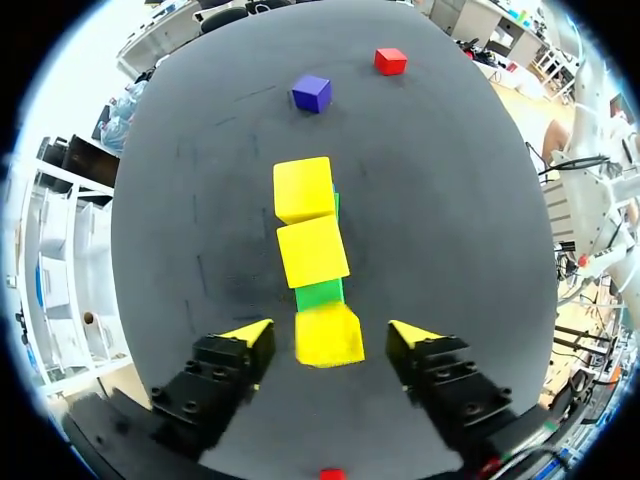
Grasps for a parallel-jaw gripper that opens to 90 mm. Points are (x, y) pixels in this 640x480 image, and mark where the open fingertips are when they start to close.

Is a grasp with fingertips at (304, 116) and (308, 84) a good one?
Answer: Yes

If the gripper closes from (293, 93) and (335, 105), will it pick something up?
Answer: Yes

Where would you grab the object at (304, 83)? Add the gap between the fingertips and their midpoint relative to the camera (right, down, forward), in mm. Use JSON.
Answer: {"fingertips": [[286, 111], [339, 88]], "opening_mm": 68, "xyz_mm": [-18, -164, 196]}

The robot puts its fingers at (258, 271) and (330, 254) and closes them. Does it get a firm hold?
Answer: No

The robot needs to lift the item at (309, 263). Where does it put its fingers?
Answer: [[272, 235], [355, 220]]

